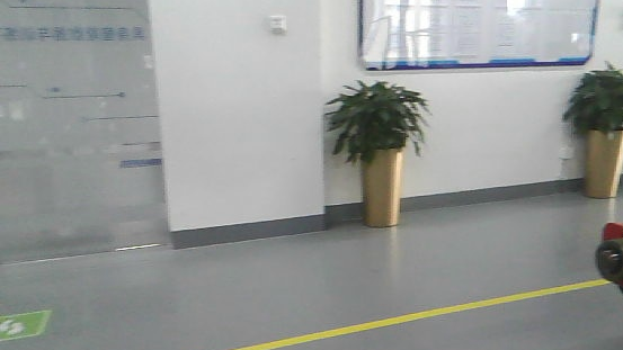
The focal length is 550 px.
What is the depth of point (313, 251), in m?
3.28
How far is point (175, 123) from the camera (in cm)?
334.9
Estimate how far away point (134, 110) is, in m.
3.27
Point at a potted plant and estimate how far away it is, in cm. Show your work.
Location: (376, 118)
Opposite edges: (363, 197), (381, 81)
Span in pixels = √((381 - 363)² + (197 - 81)²) = 117 px
True span ≈ 78.2 cm
Distance = focal length · true span / span in pixels = 550 · 78.2 / 117 = 367.6 cm
